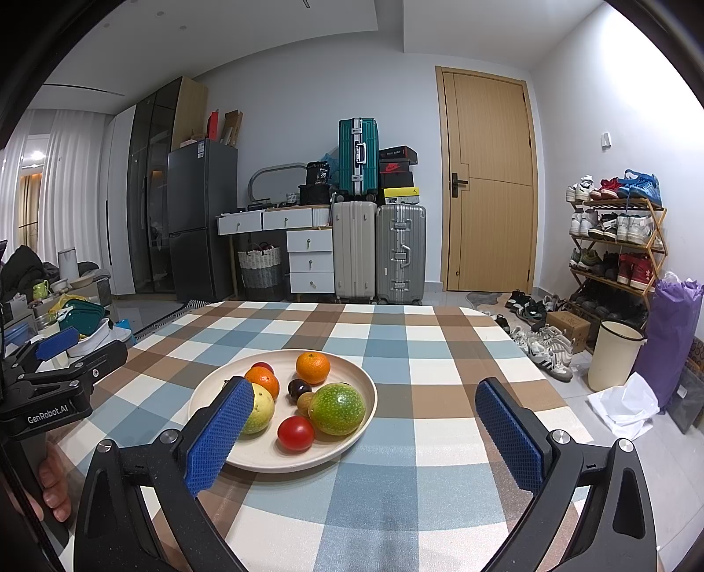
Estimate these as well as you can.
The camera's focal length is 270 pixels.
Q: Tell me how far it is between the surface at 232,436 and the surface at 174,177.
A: 3.02 metres.
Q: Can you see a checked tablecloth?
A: Yes.
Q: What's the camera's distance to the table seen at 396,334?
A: 0.52 metres.
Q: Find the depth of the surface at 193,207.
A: 2.10 metres.
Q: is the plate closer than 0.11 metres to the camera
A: No.
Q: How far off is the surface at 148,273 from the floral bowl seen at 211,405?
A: No floral bowl in view, so I can't say.
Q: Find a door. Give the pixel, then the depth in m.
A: 489,180, 2.31 metres
